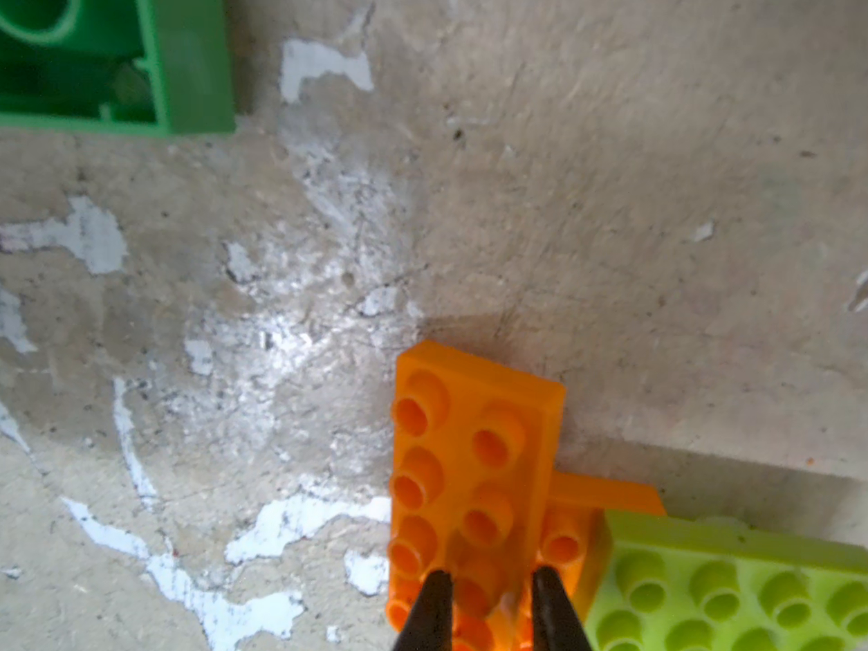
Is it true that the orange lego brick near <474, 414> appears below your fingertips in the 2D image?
no
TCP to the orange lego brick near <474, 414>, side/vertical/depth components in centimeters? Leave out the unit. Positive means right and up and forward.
-0.3, +3.6, +0.9
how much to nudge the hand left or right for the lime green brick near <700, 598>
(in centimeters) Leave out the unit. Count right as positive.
+4.2
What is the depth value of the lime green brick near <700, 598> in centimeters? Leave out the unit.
9.4
